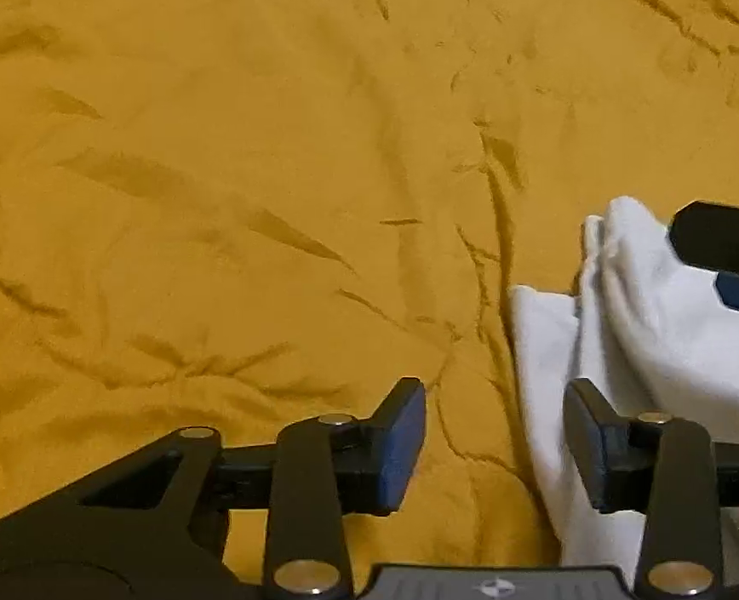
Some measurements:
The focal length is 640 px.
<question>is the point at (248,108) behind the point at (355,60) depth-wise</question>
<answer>no</answer>
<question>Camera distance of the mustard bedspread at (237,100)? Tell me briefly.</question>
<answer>The depth is 323 millimetres.</answer>
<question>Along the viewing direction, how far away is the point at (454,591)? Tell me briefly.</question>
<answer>Looks like 63 millimetres.</answer>
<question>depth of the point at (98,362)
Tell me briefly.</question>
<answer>Roughly 208 millimetres.</answer>
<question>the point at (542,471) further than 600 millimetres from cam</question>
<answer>no</answer>
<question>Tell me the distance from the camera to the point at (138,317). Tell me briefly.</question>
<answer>Estimated at 225 millimetres.</answer>
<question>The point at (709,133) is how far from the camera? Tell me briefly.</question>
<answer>Looks like 529 millimetres.</answer>
